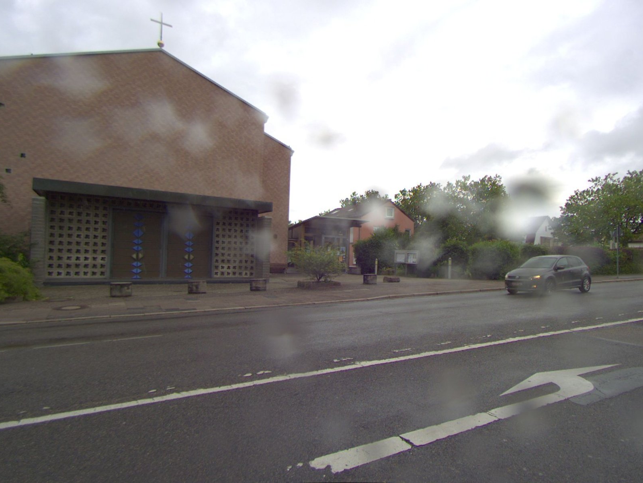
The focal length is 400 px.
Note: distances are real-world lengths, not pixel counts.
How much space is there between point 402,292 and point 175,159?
1540 centimetres

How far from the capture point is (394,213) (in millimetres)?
53923

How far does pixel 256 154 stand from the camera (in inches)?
990

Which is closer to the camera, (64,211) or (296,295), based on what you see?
(296,295)

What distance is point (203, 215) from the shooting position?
20066mm

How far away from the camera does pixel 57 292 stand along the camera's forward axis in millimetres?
12889

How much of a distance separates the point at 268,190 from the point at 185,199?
10.2 meters

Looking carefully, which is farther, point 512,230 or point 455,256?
point 512,230

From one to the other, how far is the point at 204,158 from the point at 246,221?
17.4 ft

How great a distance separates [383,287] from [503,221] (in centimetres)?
3507

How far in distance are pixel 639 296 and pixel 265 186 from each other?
22077 millimetres

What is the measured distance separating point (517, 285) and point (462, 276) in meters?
6.19

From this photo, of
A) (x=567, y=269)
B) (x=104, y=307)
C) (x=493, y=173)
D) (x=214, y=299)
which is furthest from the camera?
(x=493, y=173)

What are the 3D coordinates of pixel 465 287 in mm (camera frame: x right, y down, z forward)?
(5829, 1805, 15670)

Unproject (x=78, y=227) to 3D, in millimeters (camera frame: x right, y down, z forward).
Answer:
(-10218, -558, 17470)

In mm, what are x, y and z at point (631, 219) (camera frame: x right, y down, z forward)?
(42962, -2950, 52150)

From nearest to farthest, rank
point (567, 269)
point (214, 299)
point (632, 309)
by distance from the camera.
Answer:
point (632, 309), point (214, 299), point (567, 269)

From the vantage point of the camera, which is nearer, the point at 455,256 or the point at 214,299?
the point at 214,299

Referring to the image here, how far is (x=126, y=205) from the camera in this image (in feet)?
60.0

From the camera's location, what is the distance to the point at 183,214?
773 inches

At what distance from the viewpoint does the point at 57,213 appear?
1713 centimetres

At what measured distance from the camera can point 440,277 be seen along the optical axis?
64.9 ft

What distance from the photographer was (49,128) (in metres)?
20.1
